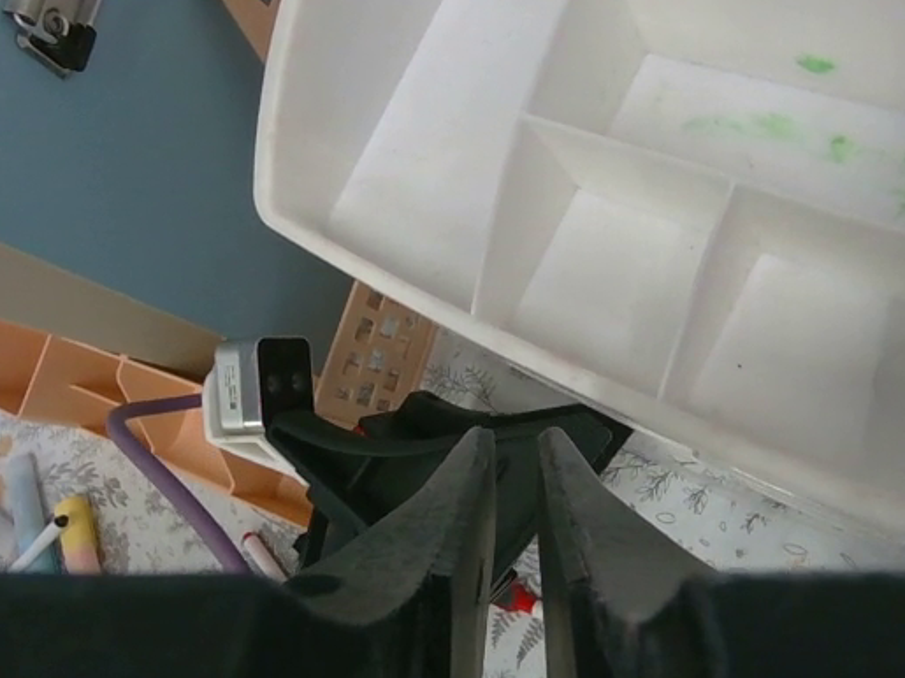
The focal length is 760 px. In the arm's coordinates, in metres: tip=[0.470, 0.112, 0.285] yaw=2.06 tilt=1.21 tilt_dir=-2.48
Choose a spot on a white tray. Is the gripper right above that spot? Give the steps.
White tray: pixel (679, 69)
Going straight down, the gripper lands at: (737, 529)
Offset right in the picture ≈ 0.025 m, ignoring height (the point only appears left of the landing spot because of the viewpoint)
Offset up in the picture ≈ 0.127 m
Picture right, in the arm's axes = (cos(yaw), sin(yaw)) = (cos(2.06), sin(2.06)) = (-0.470, 0.883)
Picture up, in the arm's axes = (-sin(yaw), cos(yaw)) = (-0.883, -0.470)
Move = offset right × picture right + offset up × picture up = 0.025 × (-0.470, 0.883) + 0.127 × (-0.883, -0.470) = (-0.124, -0.038) m
New position = tip + move = (0.470, 0.112) + (-0.124, -0.038) = (0.346, 0.074) m
Distance to move = √((-0.124)² + (-0.038)²) = 0.130 m
Lined up (within 0.02 m)? 0.130 ≥ 0.02, so no
